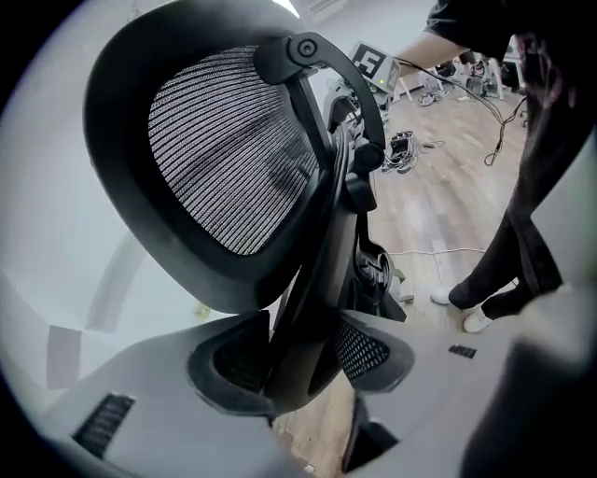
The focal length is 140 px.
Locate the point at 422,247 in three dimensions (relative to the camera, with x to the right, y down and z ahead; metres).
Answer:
(0.885, 0.063, 0.825)

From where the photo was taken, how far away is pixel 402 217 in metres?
1.044

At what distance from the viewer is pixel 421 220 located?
917 mm

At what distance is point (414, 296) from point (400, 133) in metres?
2.069

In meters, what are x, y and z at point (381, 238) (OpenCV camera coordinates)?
(0.701, -0.005, 1.093)

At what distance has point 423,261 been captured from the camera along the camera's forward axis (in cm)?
77.7

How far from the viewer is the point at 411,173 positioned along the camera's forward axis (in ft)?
3.860

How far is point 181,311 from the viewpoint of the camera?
774mm

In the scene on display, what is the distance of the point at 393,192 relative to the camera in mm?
1236

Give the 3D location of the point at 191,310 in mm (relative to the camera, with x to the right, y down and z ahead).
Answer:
(-799, 531, 831)

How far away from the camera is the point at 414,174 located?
1148 millimetres

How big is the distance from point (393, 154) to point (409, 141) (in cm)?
25.8

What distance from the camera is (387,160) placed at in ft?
4.723

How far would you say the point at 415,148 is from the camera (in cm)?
123.0

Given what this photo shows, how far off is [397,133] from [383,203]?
4.114 ft

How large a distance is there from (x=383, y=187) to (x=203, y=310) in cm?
203.8
